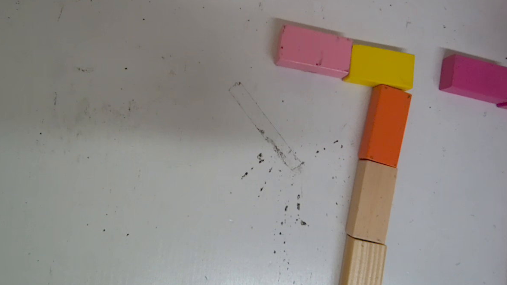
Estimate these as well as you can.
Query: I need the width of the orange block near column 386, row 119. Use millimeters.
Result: The orange block near column 386, row 119: about 32 mm.
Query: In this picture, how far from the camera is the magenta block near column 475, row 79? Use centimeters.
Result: Close to 25.2 cm.
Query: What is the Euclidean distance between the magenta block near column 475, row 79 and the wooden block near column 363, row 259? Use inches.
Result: They're about 7.0 in apart.
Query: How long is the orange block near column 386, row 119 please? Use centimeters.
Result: It's 6.0 cm long.
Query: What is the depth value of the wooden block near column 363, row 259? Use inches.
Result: Roughly 9.1 in.
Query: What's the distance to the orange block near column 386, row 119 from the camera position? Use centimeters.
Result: It's about 23.9 cm away.
